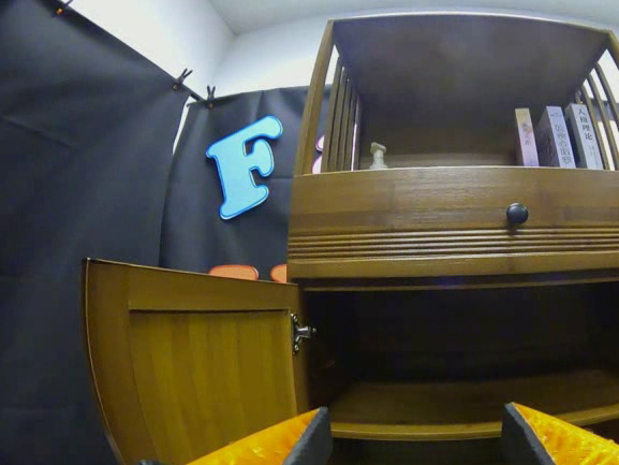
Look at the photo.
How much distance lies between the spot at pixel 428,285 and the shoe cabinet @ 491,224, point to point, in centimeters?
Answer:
roughly 10.5 cm
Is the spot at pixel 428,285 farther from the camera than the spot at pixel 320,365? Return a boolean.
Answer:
False
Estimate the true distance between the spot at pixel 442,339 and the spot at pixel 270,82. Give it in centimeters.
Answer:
I get 164.9 cm.
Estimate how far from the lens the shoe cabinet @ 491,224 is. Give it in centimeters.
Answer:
33.8 cm or so.
